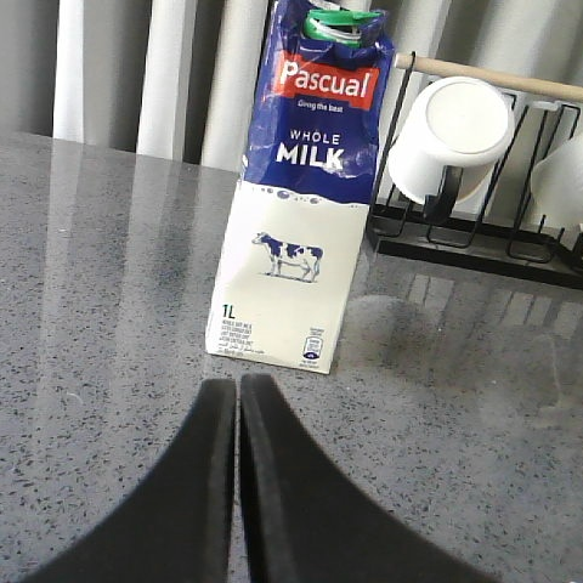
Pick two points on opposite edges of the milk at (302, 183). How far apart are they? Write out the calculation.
Real size ~ 6.8 cm
Edge pixels: (242, 171), (371, 198)
Size in pixels = sqrt((371 - 242)**2 + (198 - 171)**2) = 132 px
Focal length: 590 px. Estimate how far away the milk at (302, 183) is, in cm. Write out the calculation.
Distance from the camera = focal length * real size / size in pixels = 590 * 6.8 / 132 = 30.4 cm
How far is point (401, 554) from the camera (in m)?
0.063
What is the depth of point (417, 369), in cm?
38.3
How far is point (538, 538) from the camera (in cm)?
26.7
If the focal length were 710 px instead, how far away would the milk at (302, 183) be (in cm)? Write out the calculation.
Distance from the camera = focal length * real size / size in pixels = 710 * 6.8 / 132 = 36.6 cm
